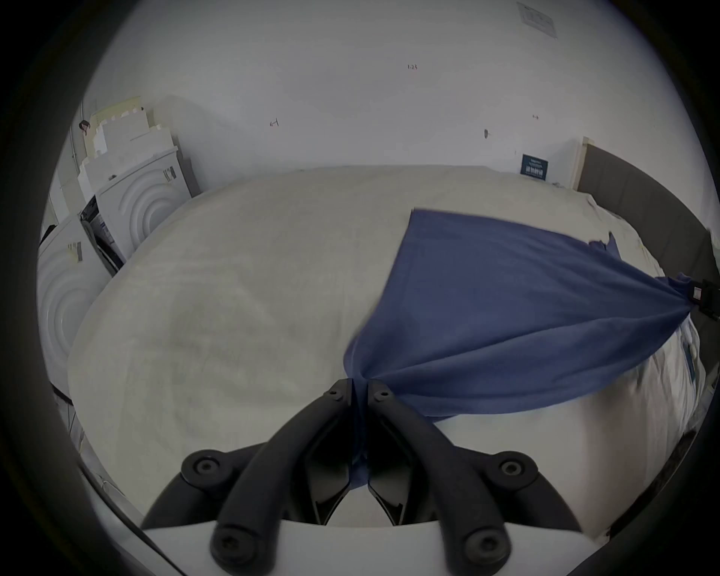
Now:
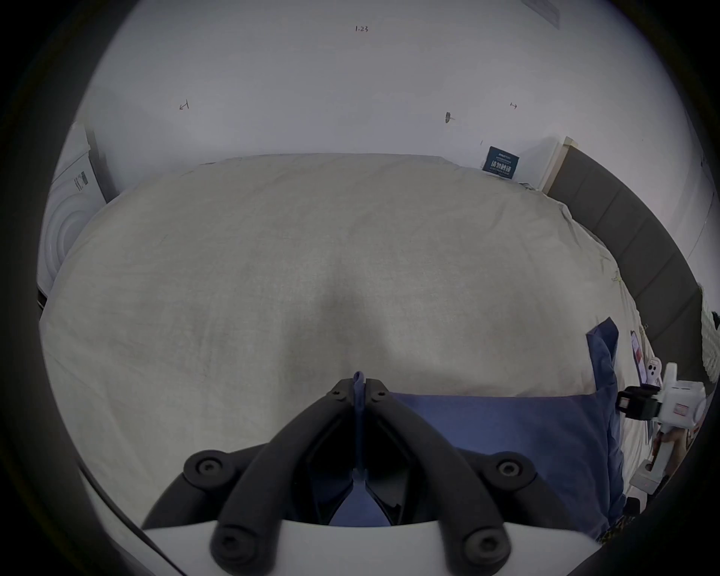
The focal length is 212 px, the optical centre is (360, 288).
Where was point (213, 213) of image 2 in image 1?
[329, 192]
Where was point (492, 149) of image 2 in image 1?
[524, 156]
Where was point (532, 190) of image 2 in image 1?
[563, 188]
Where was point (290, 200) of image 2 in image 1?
[386, 187]
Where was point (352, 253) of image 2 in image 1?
[437, 209]
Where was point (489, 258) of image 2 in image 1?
[524, 217]
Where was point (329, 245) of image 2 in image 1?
[422, 205]
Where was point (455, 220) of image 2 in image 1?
[498, 199]
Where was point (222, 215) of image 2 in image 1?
[338, 193]
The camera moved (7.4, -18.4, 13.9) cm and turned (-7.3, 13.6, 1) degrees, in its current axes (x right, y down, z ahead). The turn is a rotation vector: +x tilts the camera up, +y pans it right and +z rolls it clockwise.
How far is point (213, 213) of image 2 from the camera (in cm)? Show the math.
In image 1: (329, 192)
Lens distortion: too large to triangulate
Depth by eye ≈ 33.6 cm
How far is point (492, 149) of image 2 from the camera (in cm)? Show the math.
In image 1: (524, 156)
Lens distortion: too large to triangulate
Depth by eye ≈ 64.4 cm
